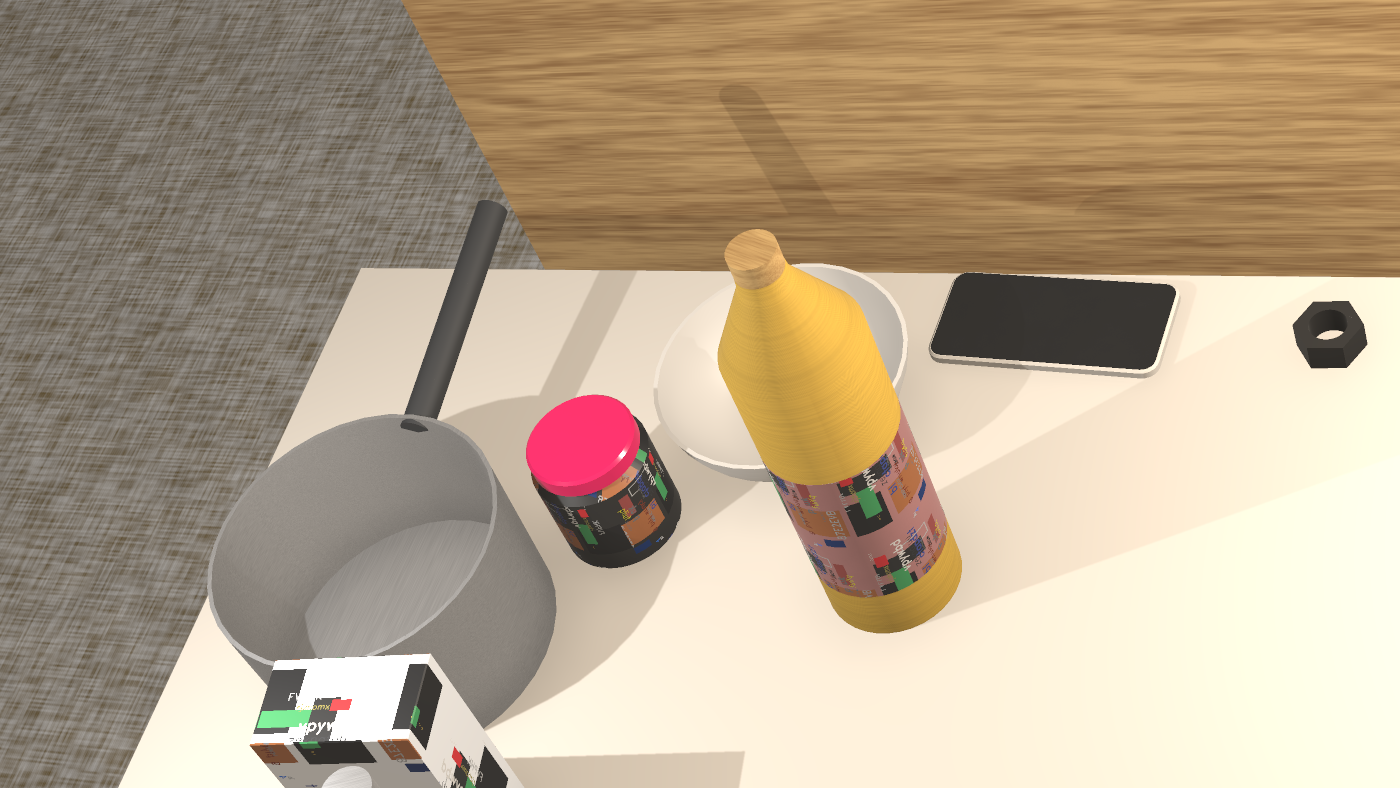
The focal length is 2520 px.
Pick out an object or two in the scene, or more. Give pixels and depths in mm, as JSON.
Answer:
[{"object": "jar", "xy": [603, 481], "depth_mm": 1606}, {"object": "nut", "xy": [1328, 321], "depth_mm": 1606}]

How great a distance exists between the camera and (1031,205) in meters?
1.99

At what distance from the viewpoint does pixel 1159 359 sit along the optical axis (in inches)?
64.25

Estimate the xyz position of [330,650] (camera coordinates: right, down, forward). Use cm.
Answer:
(-24.9, 17.3, 170.0)

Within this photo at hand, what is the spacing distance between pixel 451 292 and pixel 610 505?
0.19 meters

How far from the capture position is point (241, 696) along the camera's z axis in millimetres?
1704

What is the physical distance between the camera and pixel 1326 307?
62.93 inches

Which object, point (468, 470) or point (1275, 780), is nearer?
point (1275, 780)

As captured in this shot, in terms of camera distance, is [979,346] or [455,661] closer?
[455,661]

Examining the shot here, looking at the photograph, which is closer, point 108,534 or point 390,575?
point 390,575

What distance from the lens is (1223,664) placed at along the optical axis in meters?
1.48

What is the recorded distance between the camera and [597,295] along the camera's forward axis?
72.57 inches

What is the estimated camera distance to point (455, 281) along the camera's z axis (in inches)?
66.91

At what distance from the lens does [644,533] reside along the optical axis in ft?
5.41

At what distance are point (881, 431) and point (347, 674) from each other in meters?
0.34

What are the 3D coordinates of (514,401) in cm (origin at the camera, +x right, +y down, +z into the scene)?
(-13.3, 0.5, 180.1)

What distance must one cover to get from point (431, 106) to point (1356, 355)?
1991 millimetres

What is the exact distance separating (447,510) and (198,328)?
1596mm
